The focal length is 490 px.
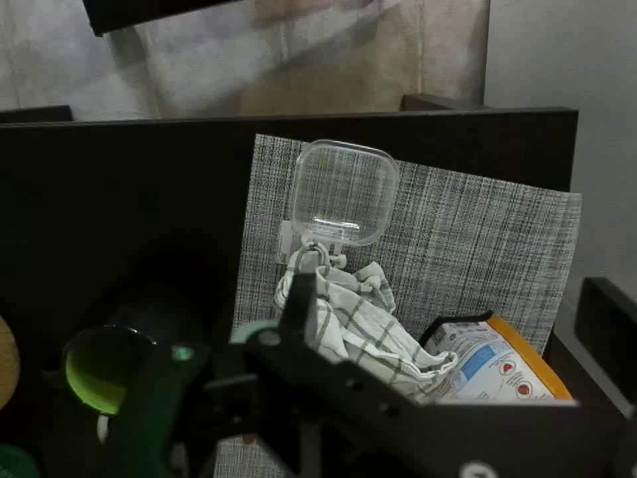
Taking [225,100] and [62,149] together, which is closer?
[62,149]

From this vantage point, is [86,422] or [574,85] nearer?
[86,422]

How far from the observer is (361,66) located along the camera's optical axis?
1105 mm

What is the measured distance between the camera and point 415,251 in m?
0.47

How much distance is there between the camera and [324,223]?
17.92 inches

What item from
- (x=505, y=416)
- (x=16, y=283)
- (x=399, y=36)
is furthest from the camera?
(x=399, y=36)

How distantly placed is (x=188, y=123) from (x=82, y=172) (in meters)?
0.11

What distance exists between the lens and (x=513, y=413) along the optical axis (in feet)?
0.30

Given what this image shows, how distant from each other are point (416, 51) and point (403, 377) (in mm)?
877

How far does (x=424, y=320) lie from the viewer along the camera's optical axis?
1.621 feet

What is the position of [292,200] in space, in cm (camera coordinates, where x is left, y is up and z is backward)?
(2.3, 3.6, -46.0)

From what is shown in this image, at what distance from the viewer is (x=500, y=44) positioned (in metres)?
1.00

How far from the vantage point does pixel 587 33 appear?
0.67 meters

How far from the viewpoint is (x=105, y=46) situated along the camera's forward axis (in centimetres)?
109.9

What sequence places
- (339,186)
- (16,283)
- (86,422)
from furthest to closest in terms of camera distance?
(86,422), (16,283), (339,186)

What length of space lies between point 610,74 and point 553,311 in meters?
0.36

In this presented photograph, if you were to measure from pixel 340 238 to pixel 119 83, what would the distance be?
0.89m

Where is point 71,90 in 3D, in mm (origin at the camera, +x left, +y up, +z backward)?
(547, 331, -1132)

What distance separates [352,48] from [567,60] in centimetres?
50.2

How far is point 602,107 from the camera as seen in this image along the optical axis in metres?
0.64

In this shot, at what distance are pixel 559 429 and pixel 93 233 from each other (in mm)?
472

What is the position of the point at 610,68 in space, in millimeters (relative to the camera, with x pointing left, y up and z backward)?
(-384, 224, -614)

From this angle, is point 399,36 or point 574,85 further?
point 399,36
